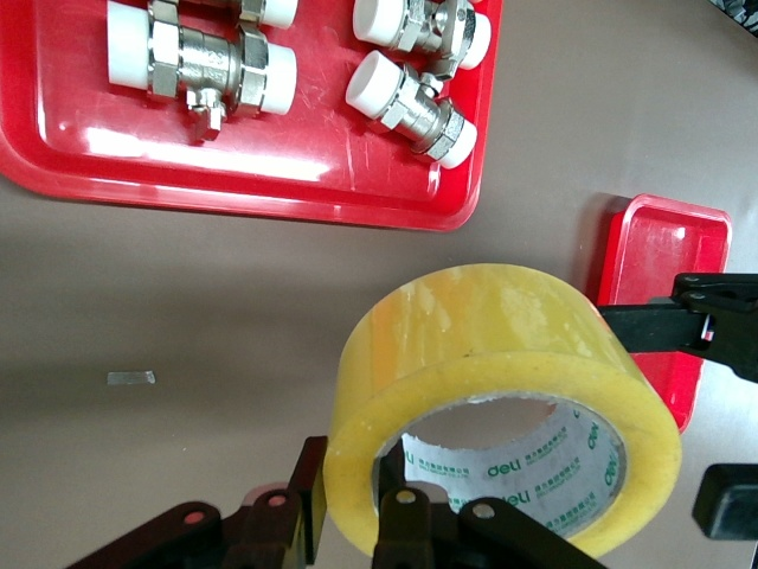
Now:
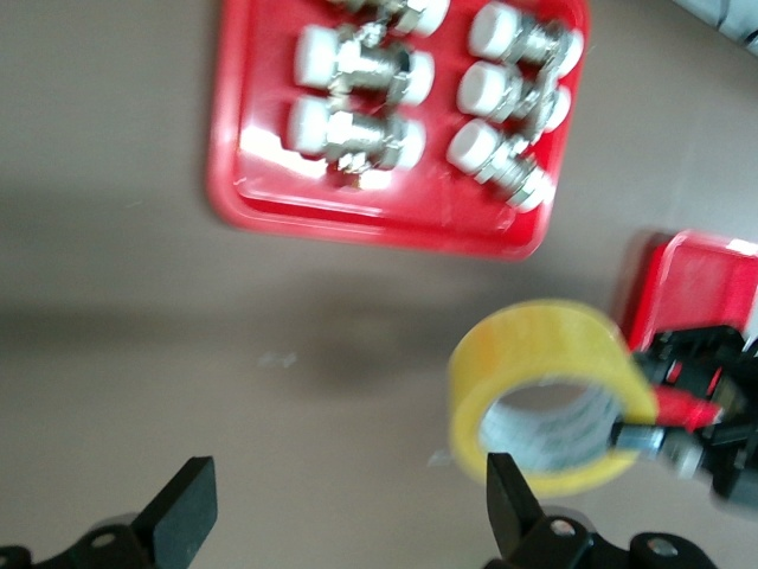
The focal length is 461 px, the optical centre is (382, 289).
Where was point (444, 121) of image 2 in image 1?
[337, 56]
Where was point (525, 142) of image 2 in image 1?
[440, 81]
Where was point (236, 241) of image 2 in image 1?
[45, 217]
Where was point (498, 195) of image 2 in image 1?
[415, 147]
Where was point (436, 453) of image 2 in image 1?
hidden
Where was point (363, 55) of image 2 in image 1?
out of view
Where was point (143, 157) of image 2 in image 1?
out of view
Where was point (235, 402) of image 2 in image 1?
[72, 442]
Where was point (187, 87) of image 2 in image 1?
out of view
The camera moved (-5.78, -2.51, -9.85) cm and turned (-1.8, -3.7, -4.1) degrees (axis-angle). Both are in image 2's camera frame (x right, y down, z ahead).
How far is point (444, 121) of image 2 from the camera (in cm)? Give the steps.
In image 1: (337, 56)
Lens distortion: small
Without the rotation = (337, 56) rotated by (1.8, 3.7, 4.1) degrees = (384, 37)
Disparity in y = 37 - 121 = -84 px
Pixels from centre = 37 - 289 = -252 px
Depth = (focal length · move down - pixels from centre · move ahead) / disparity = (461 · (-2.51) - (-252) · (-9.85)) / (-84) = (-1157.11 - 2482.2) / (-84) = -3639.31 / (-84) = 43.3 cm
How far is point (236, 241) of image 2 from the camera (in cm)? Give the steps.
In image 1: (45, 217)
Lens distortion: small
Without the rotation = (45, 217) rotated by (1.8, 3.7, 4.1) degrees = (93, 183)
Disparity in x = 93 - 236 = -143 px
Pixels from centre = 93 - 382 = -289 px
Depth = (focal length · move right - pixels from centre · move ahead) / disparity = (461 · (-5.78) - (-289) · (-9.85)) / (-143) = (-2664.58 - 2846.65) / (-143) = -5511.23 / (-143) = 38.5 cm
